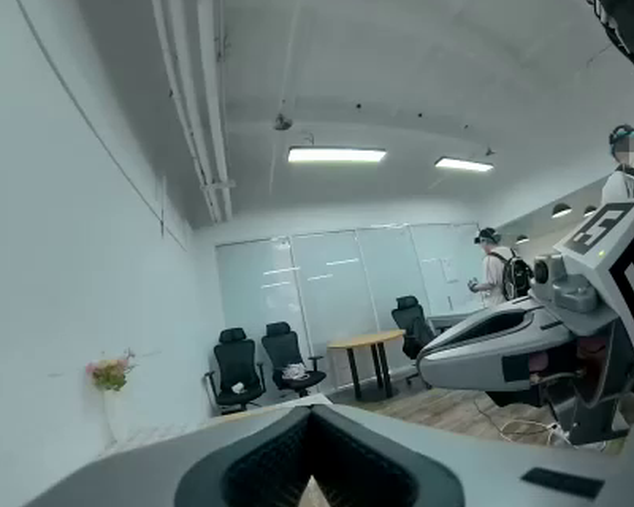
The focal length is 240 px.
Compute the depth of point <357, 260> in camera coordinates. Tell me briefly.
In this image, the depth of point <357, 260> is roughly 359.2 cm.
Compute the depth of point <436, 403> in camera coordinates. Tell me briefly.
In this image, the depth of point <436, 403> is roughly 192.9 cm.
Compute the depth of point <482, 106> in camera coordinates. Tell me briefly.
In this image, the depth of point <482, 106> is roughly 311.7 cm.
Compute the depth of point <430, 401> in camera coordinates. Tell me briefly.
In this image, the depth of point <430, 401> is roughly 200.3 cm.
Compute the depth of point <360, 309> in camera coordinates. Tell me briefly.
In this image, the depth of point <360, 309> is roughly 337.0 cm.
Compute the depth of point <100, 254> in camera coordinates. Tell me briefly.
In this image, the depth of point <100, 254> is roughly 85.7 cm.
